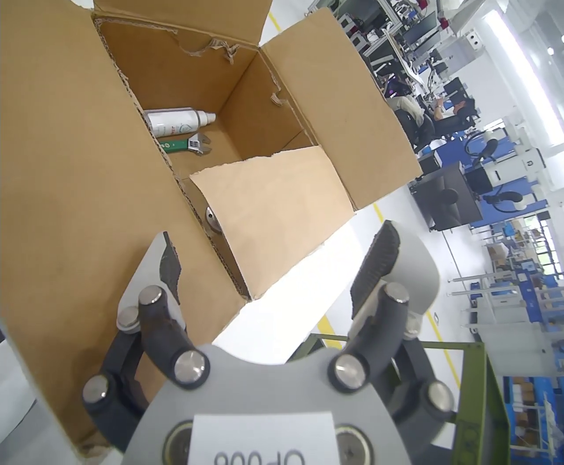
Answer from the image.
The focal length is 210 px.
the spot at (x=175, y=64) camera range: 27.2 cm
the spot at (x=341, y=163)/the spot at (x=299, y=236) farther from lens: the spot at (x=341, y=163)
distant one of the spot at (x=260, y=229), the spot at (x=469, y=58): the spot at (x=469, y=58)
the spot at (x=300, y=126) range from camera: 31.4 cm
distance from camera to the spot at (x=484, y=63): 387.0 cm
